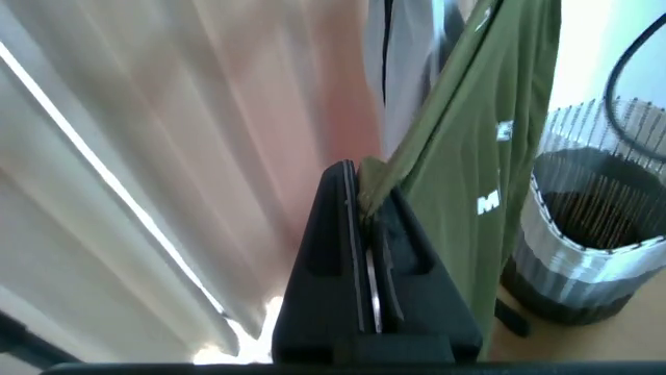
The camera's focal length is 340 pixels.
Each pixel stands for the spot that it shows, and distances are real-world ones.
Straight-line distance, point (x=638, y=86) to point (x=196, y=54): 131.9cm.
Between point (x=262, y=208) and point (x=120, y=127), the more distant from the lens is point (x=262, y=208).
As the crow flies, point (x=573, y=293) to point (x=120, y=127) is 96.7cm.
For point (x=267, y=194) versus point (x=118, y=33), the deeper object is point (x=267, y=194).
